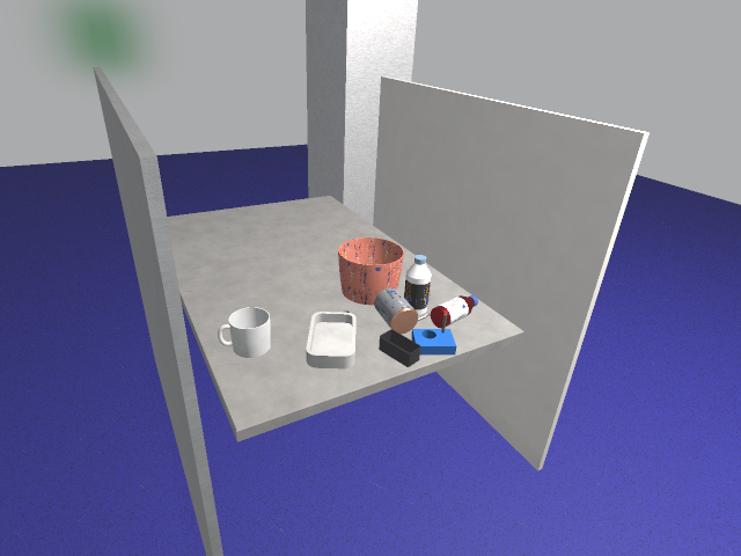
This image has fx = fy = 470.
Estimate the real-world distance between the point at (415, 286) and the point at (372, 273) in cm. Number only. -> 11
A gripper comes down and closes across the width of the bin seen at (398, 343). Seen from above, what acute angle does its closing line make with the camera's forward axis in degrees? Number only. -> 44
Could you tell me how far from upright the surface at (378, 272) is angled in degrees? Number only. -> 3
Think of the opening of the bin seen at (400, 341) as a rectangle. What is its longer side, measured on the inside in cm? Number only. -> 9
